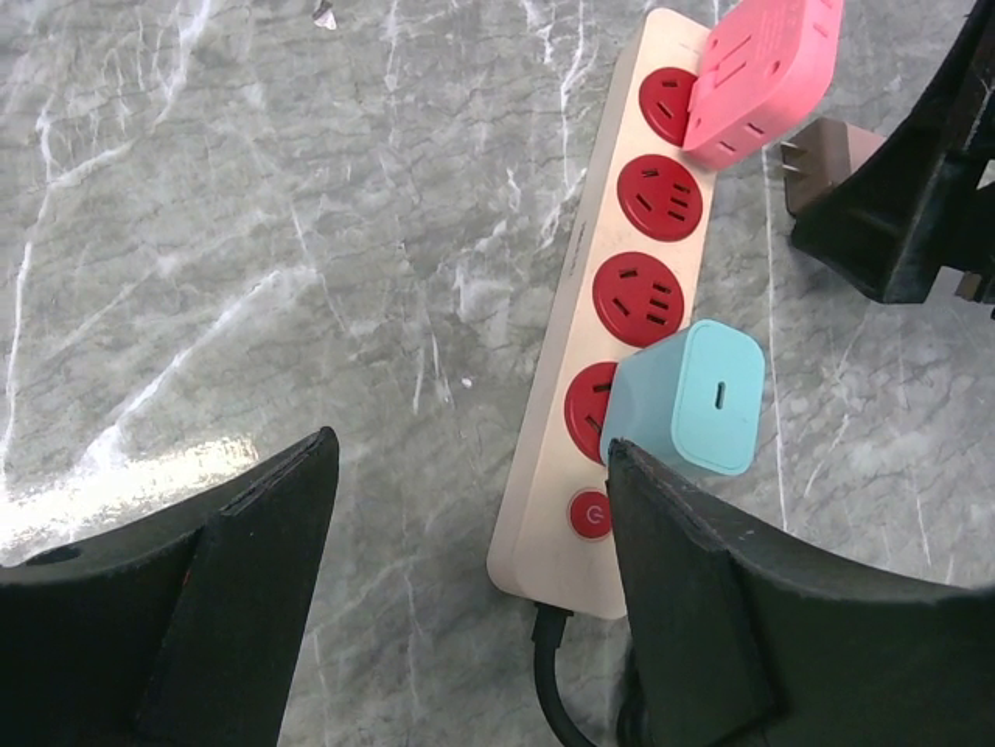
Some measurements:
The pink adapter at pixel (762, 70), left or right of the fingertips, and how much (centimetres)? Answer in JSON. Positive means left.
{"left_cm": -9.5}
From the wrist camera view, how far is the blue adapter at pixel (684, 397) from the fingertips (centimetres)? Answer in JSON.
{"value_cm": 6.2}
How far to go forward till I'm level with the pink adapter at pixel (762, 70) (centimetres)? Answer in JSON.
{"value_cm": 13.0}
